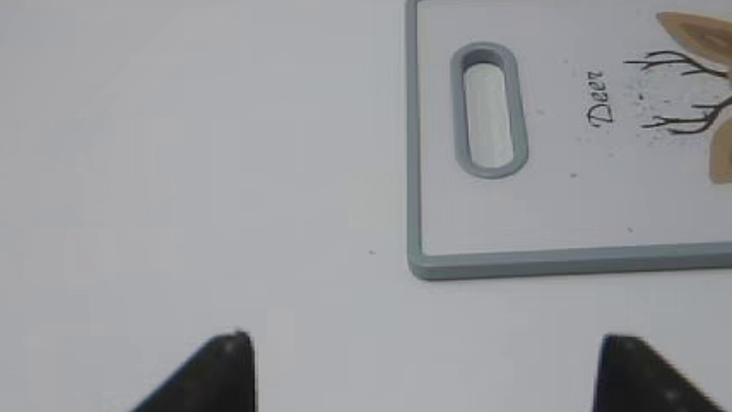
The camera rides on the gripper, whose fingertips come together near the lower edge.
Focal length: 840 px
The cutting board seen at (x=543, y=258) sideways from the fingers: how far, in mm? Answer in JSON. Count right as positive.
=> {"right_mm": 62}
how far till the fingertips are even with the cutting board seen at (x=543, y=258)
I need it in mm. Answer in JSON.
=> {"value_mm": 272}
